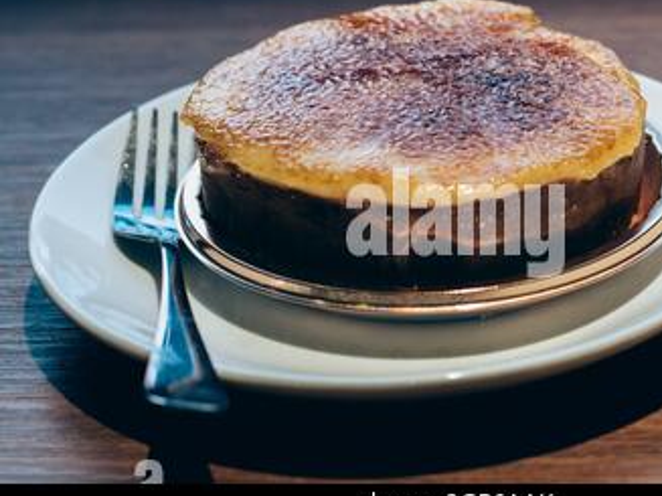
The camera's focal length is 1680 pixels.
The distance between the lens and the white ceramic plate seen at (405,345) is 39.0 cm.
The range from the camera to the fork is 38.9 cm.
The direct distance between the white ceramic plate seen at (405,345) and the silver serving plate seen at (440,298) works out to 1.4 cm.
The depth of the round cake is 40.7 cm.
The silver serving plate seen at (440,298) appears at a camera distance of 38.5 cm.
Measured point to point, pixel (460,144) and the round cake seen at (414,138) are 1.2 cm apart.
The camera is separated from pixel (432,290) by 39.0 cm.
